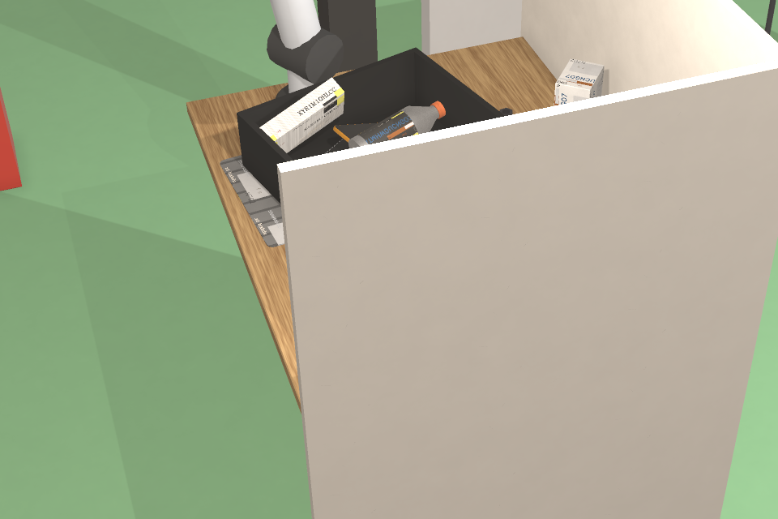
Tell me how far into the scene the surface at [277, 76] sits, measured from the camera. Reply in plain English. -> I'd estimate 4.47m.
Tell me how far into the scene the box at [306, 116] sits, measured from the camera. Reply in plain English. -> I'd estimate 2.46m.
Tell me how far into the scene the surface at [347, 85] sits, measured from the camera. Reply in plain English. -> I'd estimate 2.59m.
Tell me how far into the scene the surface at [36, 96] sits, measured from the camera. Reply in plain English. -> I'd estimate 4.41m.
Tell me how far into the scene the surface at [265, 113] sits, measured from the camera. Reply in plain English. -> I'd estimate 2.51m.
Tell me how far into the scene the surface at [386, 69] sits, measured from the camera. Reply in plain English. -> I'd estimate 2.62m.
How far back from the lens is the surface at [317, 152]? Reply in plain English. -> About 2.59m from the camera.
